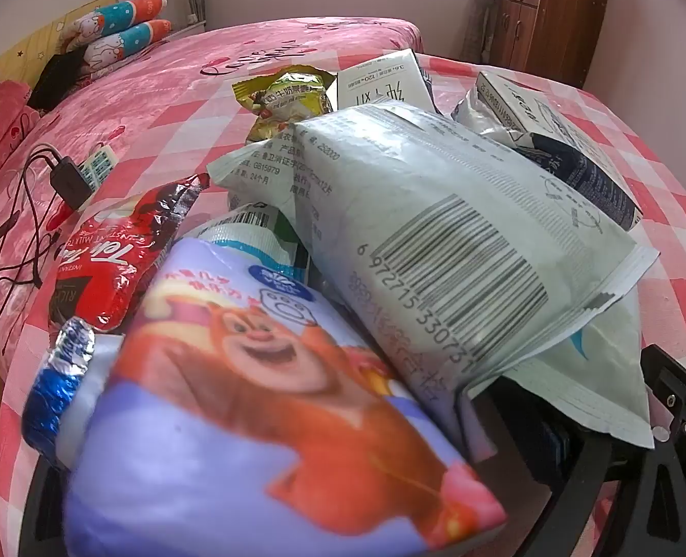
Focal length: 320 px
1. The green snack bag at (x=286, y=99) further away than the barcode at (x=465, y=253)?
Yes
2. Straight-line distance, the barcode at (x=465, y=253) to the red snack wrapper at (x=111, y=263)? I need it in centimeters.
11.8 cm
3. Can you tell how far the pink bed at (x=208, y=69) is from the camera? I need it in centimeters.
64.1 cm
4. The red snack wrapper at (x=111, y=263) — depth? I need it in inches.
3.7 in
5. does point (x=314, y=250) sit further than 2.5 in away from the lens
Yes
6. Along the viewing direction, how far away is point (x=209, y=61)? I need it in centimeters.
71.3 cm
